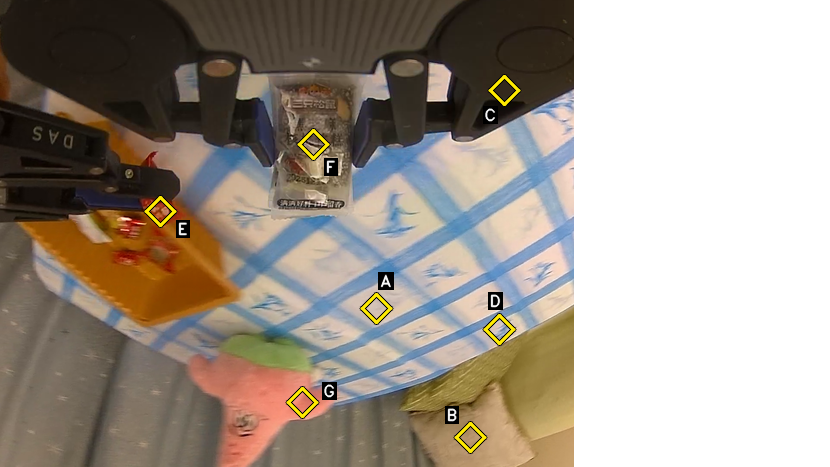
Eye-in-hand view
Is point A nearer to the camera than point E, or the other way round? point E
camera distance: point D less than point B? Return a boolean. true
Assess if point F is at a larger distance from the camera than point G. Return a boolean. false
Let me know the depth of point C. 5.7cm
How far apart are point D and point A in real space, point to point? 25.5cm
